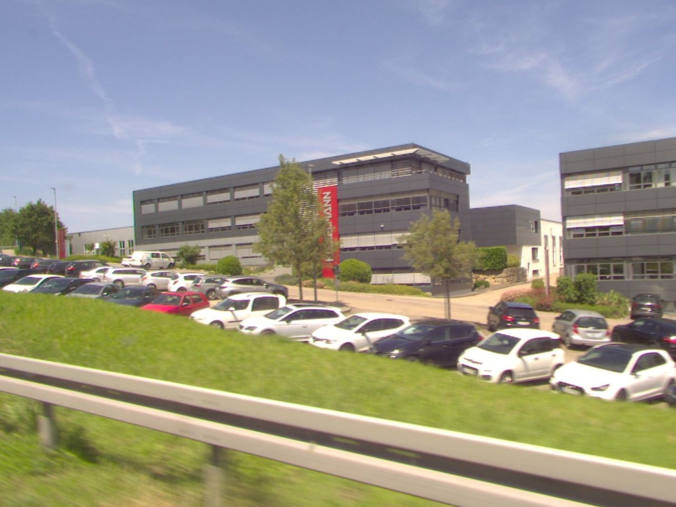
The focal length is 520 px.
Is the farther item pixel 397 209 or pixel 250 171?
pixel 250 171

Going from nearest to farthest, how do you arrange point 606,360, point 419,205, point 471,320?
point 606,360
point 471,320
point 419,205

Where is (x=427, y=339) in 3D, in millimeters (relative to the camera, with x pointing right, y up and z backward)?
(2837, -2638, -16178)

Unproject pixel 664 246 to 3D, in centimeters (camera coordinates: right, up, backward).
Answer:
(2361, 53, -3541)

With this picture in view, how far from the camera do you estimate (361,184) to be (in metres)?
51.3

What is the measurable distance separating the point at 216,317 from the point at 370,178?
36.1 meters

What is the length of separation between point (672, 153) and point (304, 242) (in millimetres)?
27132

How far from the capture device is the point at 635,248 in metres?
36.5

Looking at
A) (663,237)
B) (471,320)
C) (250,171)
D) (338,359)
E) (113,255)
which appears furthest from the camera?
(113,255)

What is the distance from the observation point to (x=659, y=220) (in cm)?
3575

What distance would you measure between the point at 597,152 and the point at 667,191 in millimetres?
5697

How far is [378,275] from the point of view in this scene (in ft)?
165

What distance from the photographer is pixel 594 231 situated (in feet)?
136

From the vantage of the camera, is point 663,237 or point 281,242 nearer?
point 281,242

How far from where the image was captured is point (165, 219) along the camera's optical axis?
7456cm

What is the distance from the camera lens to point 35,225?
84.1 m

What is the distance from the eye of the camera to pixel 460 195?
173 ft

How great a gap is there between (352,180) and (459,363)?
4262 cm

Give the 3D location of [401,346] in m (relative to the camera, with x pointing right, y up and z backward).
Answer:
(2.01, -2.80, -16.05)

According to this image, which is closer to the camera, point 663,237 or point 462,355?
point 462,355

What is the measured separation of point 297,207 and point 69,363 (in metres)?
22.1

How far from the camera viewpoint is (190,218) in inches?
2808

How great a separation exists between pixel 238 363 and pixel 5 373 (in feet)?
17.2
